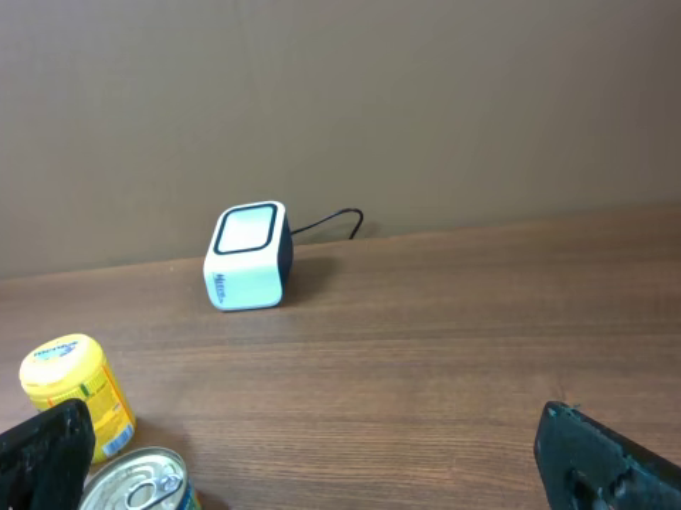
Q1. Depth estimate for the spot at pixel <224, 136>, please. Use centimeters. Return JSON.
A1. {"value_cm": 63.0}

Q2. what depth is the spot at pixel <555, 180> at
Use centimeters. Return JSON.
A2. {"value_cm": 59.1}

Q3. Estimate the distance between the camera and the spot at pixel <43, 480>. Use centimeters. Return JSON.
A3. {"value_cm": 7.7}

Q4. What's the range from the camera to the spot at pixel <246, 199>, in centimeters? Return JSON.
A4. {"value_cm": 66.8}

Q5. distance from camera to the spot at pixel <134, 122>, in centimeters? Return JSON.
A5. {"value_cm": 64.0}

